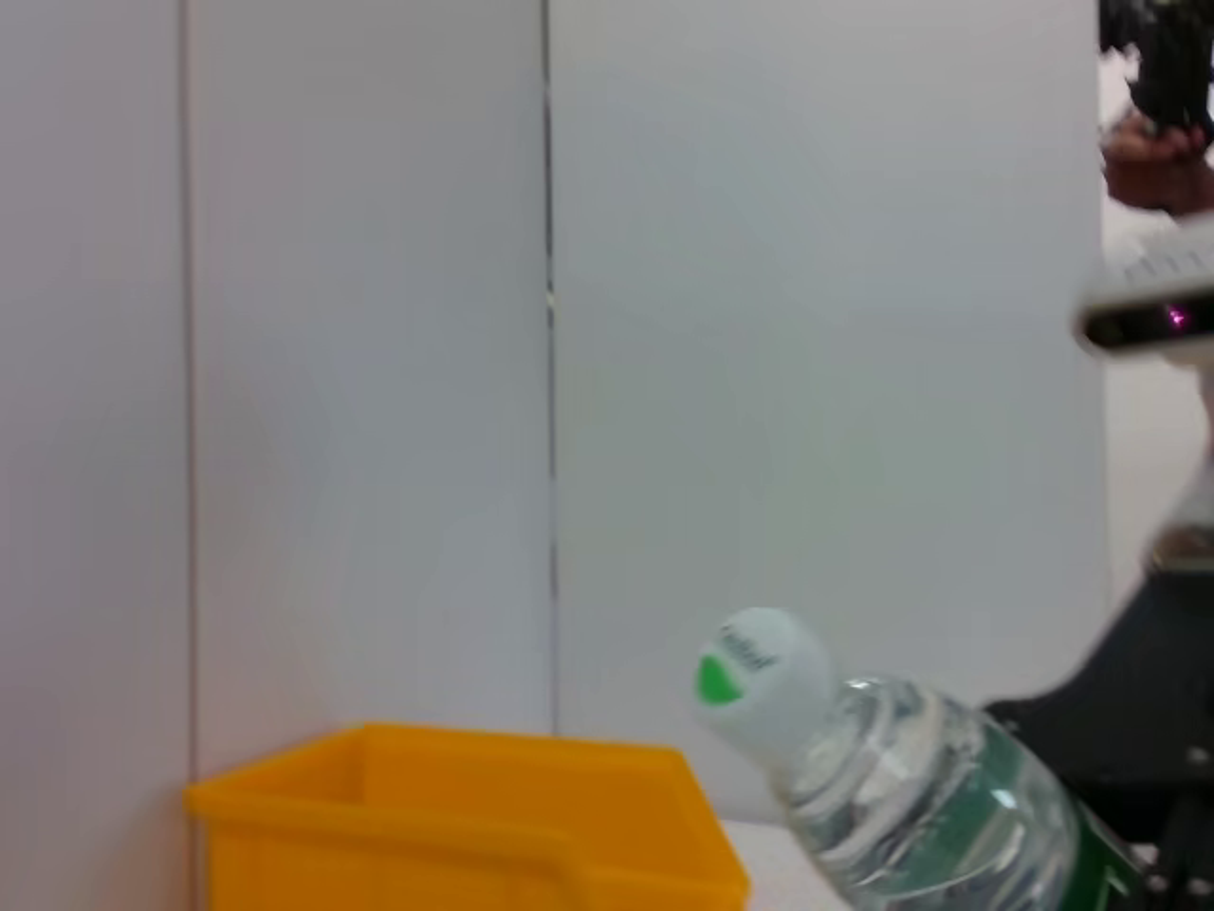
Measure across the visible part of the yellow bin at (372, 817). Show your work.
True span ≈ 23.2 cm
Edge pixels: (202, 818), (714, 818)
Span in the image = 714 - 202 = 512 px
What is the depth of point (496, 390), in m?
0.81
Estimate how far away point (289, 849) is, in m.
0.49
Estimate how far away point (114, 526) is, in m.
0.48
